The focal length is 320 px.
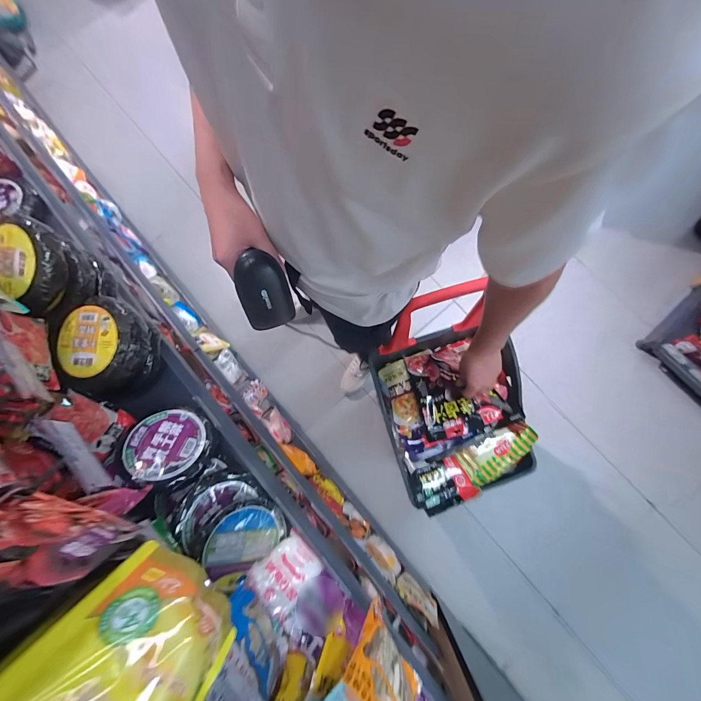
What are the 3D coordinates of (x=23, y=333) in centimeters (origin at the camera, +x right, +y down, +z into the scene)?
(-62.6, -3.2, 61.9)

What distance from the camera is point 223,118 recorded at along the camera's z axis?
303 mm

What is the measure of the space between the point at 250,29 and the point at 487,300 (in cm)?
44.3

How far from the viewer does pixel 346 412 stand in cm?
146.3

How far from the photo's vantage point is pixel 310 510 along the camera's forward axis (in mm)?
952

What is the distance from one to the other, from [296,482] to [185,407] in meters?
0.41

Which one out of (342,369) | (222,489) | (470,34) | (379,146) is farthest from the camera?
(342,369)

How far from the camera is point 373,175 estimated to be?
0.774ft

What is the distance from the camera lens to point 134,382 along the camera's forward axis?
77.6 centimetres

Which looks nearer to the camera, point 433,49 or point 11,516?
point 433,49

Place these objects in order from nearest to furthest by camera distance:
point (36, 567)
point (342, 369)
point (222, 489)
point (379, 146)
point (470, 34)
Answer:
point (470, 34)
point (379, 146)
point (36, 567)
point (222, 489)
point (342, 369)

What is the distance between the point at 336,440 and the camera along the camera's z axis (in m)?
1.44

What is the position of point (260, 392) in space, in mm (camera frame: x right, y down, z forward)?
(-343, 161, 1237)

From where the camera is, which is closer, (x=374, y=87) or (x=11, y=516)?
(x=374, y=87)

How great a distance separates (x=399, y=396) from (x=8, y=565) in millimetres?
766

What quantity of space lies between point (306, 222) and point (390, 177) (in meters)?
0.14

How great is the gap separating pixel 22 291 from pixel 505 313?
3.114ft

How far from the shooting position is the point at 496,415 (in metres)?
0.88

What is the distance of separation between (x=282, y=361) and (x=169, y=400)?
720mm

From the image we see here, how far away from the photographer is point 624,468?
142.2 cm

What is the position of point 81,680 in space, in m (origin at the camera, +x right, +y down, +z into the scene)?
(-0.198, 0.243, 0.238)

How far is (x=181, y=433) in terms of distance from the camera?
29.68 inches
